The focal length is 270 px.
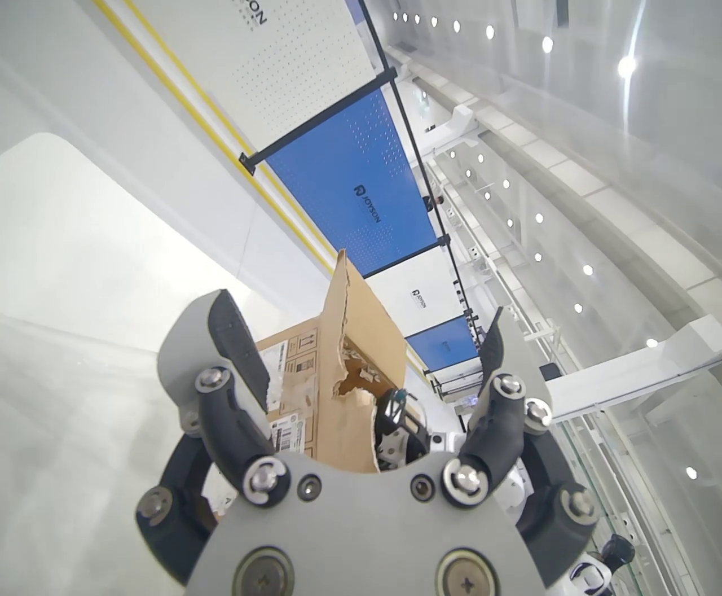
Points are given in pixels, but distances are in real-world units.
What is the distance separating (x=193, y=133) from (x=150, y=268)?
164.3 cm

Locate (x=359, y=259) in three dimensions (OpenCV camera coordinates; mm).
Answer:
(-79, -391, 2711)

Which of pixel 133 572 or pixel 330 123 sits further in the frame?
pixel 330 123

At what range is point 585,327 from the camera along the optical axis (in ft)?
23.503

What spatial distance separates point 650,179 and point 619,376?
186.39 inches

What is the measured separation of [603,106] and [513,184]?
295.2 centimetres

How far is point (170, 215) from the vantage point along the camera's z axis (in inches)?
44.56

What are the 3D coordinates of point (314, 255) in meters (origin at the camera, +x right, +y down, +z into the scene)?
(-0.476, -0.381, 2.418)

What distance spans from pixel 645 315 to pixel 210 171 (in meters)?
8.958

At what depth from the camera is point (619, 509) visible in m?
5.642

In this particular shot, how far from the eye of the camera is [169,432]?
291 millimetres

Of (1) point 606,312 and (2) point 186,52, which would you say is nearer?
(2) point 186,52

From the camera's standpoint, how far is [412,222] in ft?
8.043

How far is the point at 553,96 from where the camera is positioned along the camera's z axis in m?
7.334

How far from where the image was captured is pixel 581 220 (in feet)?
23.653

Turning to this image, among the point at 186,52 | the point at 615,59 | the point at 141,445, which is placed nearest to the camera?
the point at 141,445

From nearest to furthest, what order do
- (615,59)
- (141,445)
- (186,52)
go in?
1. (141,445)
2. (186,52)
3. (615,59)

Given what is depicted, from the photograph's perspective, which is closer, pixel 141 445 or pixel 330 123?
pixel 141 445

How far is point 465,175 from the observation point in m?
10.179

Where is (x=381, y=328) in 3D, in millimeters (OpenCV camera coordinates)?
(27, 59, 534)

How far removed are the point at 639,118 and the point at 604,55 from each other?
1.659 m

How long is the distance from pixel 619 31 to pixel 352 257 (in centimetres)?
776.5

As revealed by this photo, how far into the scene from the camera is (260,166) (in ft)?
6.651
